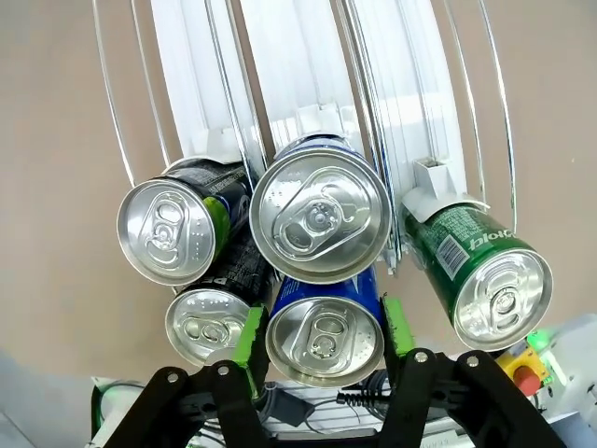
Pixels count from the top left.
Could a parallel gripper set to 0.02 m close around the blue can at (x=324, y=338)?

no

Estimate the camera's range to the blue can at (x=324, y=338).

Roughly 0.133 m.

